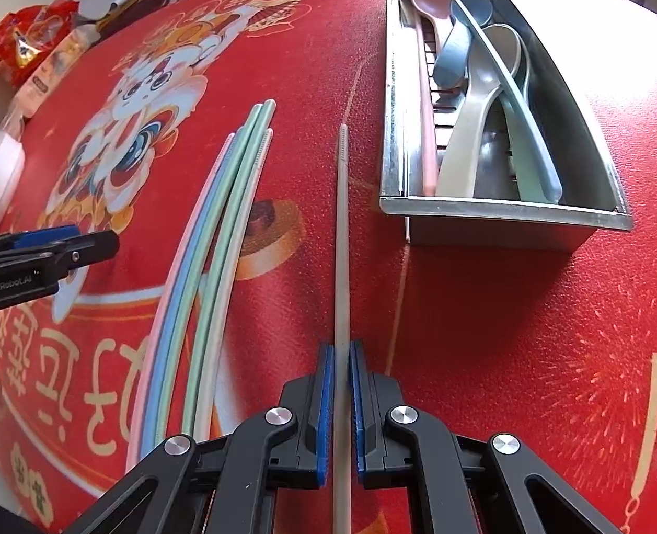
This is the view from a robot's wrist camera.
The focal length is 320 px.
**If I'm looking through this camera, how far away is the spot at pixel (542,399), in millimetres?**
101 mm

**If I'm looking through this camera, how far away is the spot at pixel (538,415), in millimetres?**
99 mm

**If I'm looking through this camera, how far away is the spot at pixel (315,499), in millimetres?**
109 mm

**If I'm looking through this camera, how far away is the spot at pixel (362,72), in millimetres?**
188 mm

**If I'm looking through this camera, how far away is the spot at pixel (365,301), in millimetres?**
134 mm

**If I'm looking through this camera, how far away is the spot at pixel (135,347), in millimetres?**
156 mm

